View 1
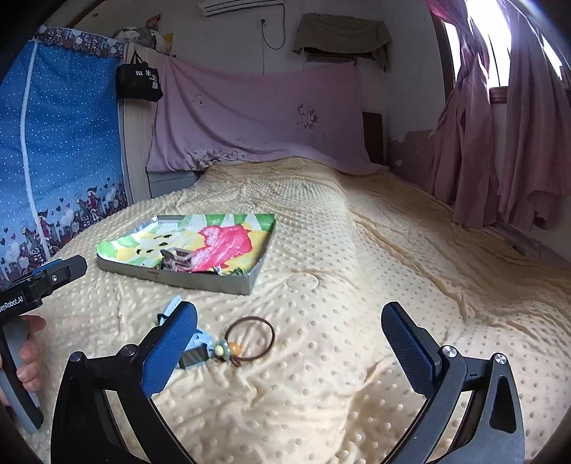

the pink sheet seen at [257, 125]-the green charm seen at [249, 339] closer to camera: The green charm
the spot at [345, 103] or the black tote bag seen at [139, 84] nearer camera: The black tote bag seen at [139, 84]
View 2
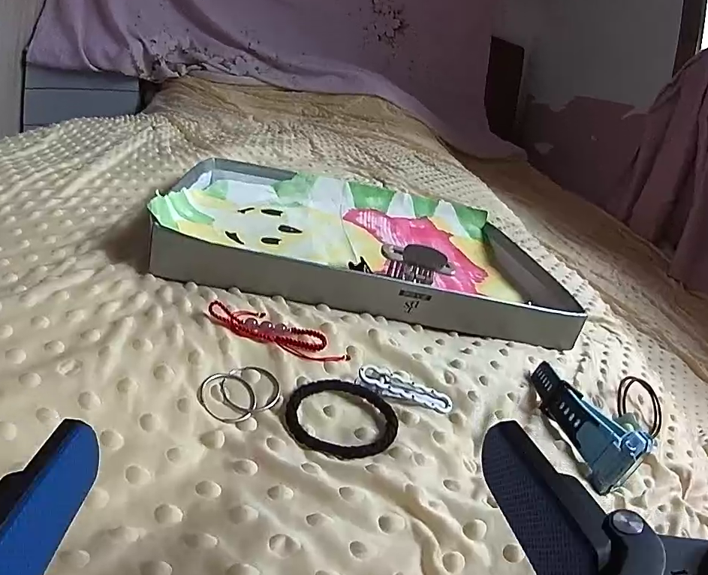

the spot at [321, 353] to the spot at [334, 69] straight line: 52.9 inches
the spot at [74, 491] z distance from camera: 3.2 inches
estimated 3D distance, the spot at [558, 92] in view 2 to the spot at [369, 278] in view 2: 68.2 inches
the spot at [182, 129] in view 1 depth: 55.1 inches
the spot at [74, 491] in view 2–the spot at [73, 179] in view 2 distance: 15.4 inches
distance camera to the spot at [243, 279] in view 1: 11.4 inches
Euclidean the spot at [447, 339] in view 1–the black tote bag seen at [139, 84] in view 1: 70.1 inches
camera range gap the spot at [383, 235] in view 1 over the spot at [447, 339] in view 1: 14.8 inches
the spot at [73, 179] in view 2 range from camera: 14.9 inches
